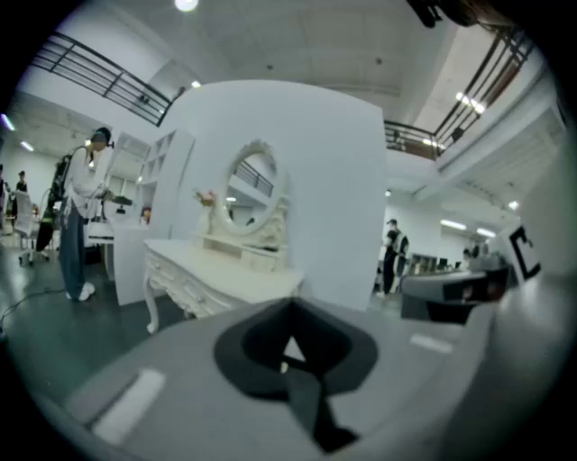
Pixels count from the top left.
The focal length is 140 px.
Q1. I need the actual distance from the dressing table at <226, 271> to the white partition wall at <334, 181>, not the on-screen one. (Unit: inches) No need to be exact. Answer in JSON.
A1. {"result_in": 30}

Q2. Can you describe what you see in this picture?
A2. Beyond my gripper, I see a large indoor space with a white dressing table and oval mirror in front of a white partition wall, a person working at another station to the left, more people in the background, and railed balconies above.

Q3. Which is further off, the spot at pixel <394, 140> or the white partition wall at <334, 181>? Answer in JSON.
A3. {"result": "spot at pixel <394, 140>"}

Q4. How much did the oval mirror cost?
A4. I can't tell its price from a photo.

Q5. With the dressing table at <226, 271> as zero, what's the depth of the spot at pixel <343, 261> in inches? No need to be exact. Answer in JSON.
A5. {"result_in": 8}

